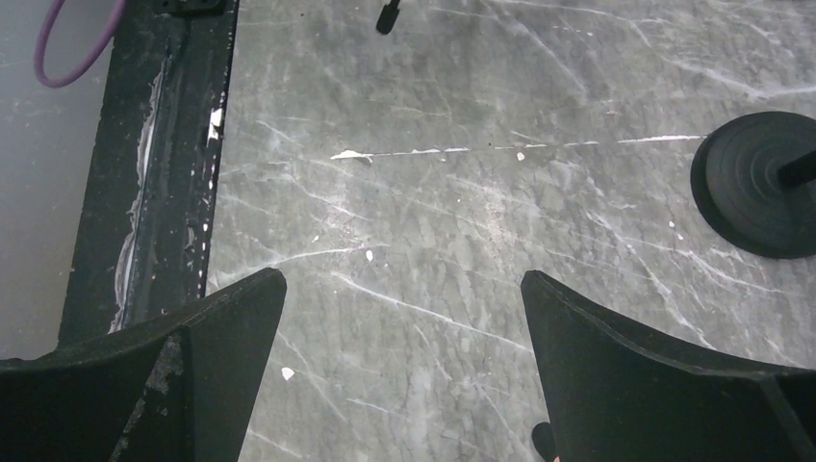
- Give me the side offset to the round-base desk stand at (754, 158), measured from the fingertips. Use cm.
- 24.8 cm right to line up with the round-base desk stand.
- Report the depth value at the round-base desk stand. Use cm.
- Roughly 29.6 cm from the viewpoint.
